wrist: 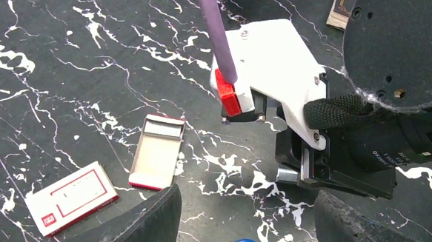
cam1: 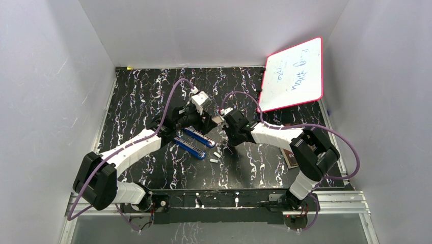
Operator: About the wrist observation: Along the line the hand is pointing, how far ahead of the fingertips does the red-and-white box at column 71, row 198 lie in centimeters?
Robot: 7.1
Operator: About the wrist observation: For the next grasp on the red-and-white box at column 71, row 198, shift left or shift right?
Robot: left
